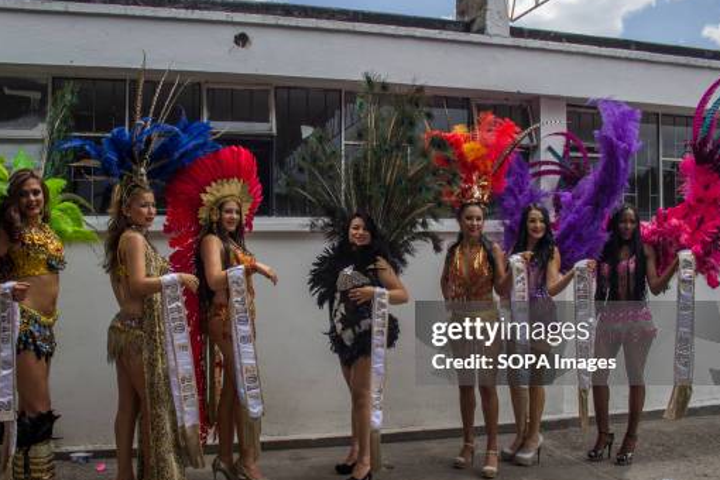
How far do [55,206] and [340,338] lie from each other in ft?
6.15

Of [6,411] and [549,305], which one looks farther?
[549,305]

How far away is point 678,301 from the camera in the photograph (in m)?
4.53

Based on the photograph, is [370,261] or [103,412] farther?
[103,412]

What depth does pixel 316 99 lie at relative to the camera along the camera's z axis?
6074mm

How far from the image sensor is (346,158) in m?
4.61

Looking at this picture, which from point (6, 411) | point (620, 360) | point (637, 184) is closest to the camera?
point (6, 411)

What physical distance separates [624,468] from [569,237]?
1.63 metres

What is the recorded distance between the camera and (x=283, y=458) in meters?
5.09

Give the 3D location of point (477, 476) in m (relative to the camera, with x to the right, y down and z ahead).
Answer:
(0.77, 1.56, 4.52)

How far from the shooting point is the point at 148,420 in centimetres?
364

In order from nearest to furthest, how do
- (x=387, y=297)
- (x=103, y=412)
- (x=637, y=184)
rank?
(x=387, y=297)
(x=103, y=412)
(x=637, y=184)

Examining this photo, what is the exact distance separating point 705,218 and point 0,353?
4.45 m

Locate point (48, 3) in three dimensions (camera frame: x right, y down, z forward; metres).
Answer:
(-2.43, -1.84, 5.28)

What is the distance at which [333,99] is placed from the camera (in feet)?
20.1

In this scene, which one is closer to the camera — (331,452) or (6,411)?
(6,411)

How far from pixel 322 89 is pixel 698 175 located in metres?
3.08

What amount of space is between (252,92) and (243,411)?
306 centimetres

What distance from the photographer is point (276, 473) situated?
15.1ft

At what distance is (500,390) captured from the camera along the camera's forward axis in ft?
20.0

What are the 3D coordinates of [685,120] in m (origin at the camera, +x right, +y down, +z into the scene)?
(3.48, -1.28, 7.46)

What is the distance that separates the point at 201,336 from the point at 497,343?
6.32 ft

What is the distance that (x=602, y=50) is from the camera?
6.74 m
